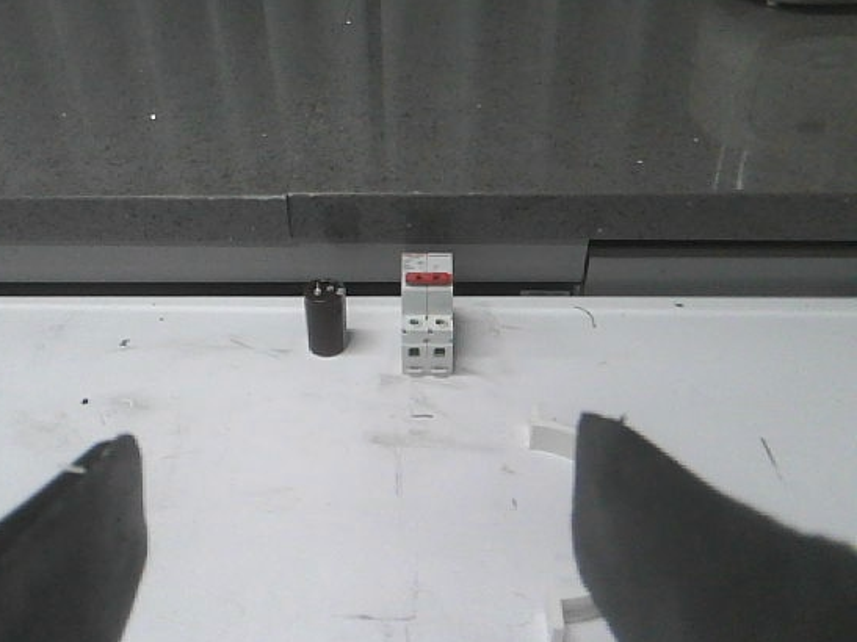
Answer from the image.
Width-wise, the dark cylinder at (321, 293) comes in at 1 in.
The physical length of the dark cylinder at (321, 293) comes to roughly 2 in.
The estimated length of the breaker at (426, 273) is 3 in.
